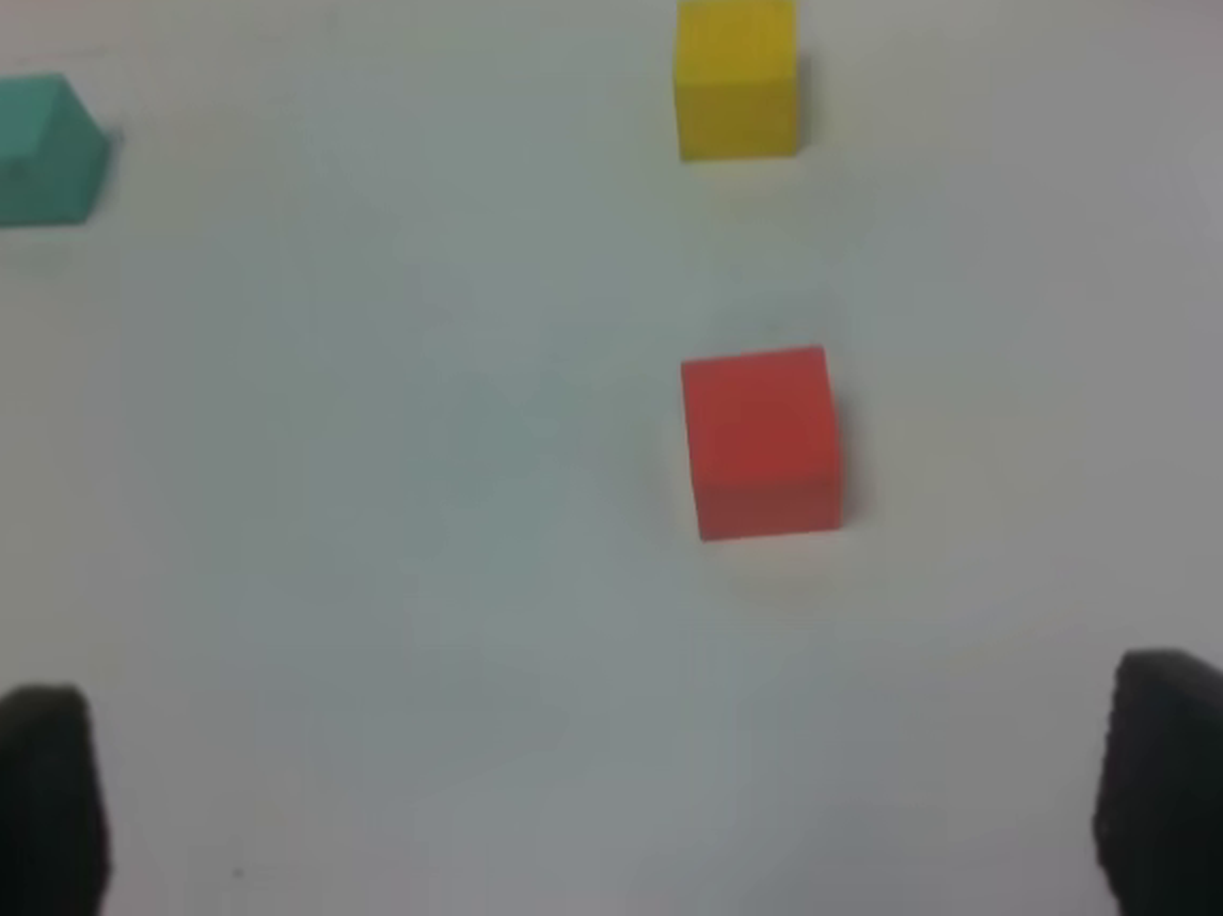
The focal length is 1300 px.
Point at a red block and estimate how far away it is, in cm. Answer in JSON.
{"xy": [760, 440], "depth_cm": 35.2}
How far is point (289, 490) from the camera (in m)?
0.410
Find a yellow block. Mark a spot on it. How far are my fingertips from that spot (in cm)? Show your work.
Where the fingertips would meet: pixel (571, 729), depth ≈ 12.0 cm
Yellow block: pixel (739, 75), depth ≈ 42.2 cm
Ahead = object depth - fingertip depth = 42.2 - 12.0 = 30.2 cm
Right of the fingertips ≈ 6.1 cm
Down from the fingertips ≈ -13.6 cm
Straight-line distance = √(ahead² + right² + down²) = √(30.2² + 6.1² + (-13.6)²) = 33.7 cm
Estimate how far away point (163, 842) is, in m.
0.355
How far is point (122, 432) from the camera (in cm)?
43.0
